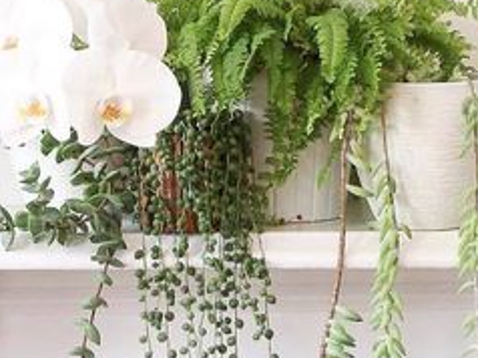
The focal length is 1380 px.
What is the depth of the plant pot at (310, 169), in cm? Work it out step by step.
Edge pixels: (261, 77), (281, 224)
Actual span ~ 14.6 cm
Span in the image = sqrt((281 - 261)**2 + (224 - 77)**2) = 148 px
Depth = focal length * actual span / span in the image = 1380 * 14.6 / 148 = 136.1 cm
